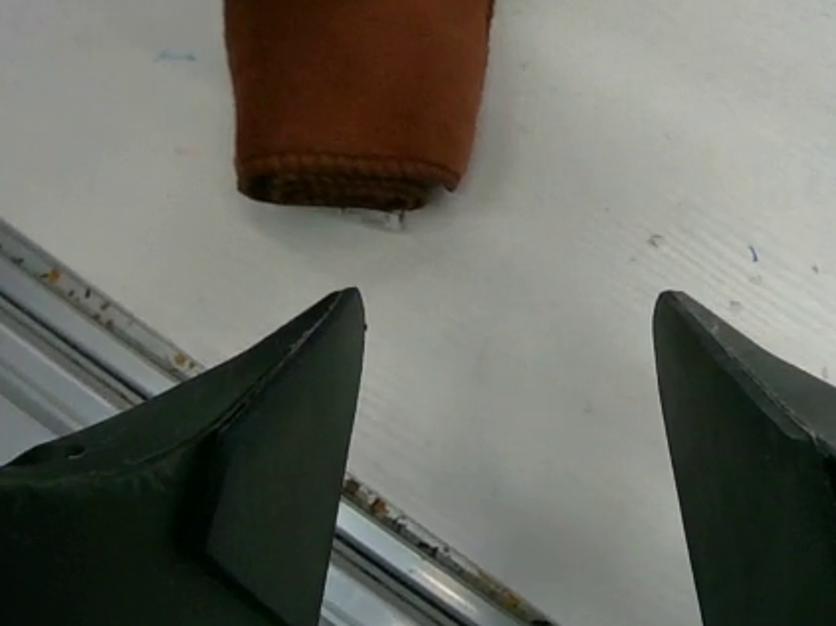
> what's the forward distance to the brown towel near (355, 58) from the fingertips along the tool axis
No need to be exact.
Roughly 4 in
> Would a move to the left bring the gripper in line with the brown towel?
Yes
